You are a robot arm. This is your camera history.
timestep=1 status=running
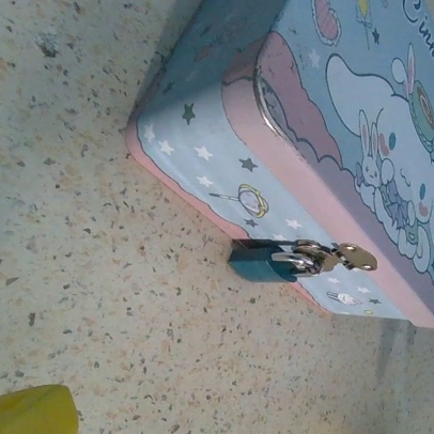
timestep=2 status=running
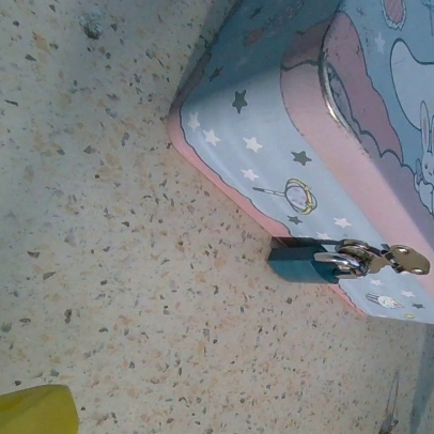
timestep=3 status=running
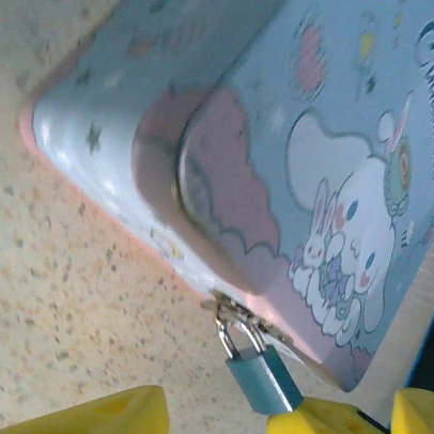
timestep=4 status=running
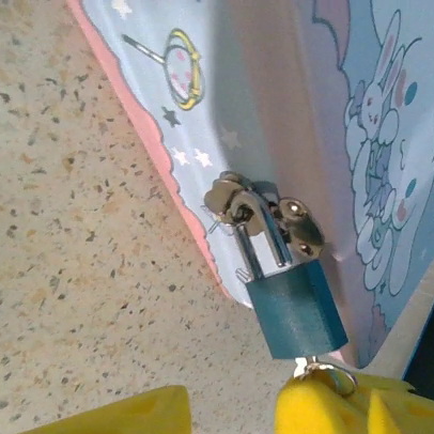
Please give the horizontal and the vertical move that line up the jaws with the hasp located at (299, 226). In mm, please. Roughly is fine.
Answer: 5 right, then 31 up
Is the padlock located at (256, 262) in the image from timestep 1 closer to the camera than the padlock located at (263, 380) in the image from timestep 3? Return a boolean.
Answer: false
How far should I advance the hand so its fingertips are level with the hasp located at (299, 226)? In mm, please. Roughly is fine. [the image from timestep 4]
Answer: 32
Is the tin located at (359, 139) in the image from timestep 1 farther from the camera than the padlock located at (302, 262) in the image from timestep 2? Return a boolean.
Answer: false
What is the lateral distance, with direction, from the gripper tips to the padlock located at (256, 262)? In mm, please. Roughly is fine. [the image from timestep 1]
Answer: 11 left
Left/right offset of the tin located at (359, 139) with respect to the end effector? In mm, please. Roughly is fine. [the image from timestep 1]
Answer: 28 right
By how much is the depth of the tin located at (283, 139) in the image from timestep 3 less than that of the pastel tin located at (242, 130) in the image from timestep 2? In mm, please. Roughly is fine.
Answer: 28
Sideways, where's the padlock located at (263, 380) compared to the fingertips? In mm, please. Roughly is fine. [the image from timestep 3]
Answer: 6 left
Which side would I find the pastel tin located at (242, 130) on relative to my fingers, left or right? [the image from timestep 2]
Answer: left
